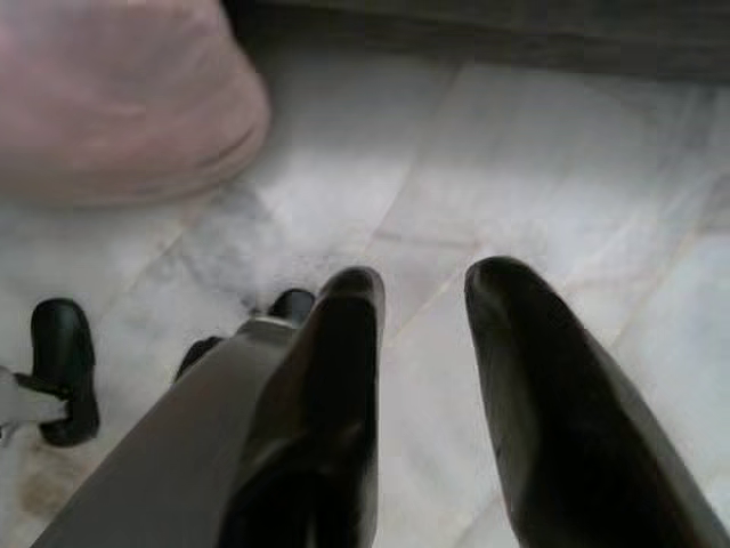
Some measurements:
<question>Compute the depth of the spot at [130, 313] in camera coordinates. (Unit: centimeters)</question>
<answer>59.2 centimetres</answer>
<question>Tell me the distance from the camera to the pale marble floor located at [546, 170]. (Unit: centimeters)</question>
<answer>62.3 centimetres</answer>
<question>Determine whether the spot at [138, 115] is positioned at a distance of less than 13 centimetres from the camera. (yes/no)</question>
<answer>no</answer>
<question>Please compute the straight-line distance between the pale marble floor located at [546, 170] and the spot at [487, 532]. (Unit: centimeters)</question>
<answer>51.2 centimetres</answer>
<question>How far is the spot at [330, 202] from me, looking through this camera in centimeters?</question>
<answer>60.4 centimetres</answer>
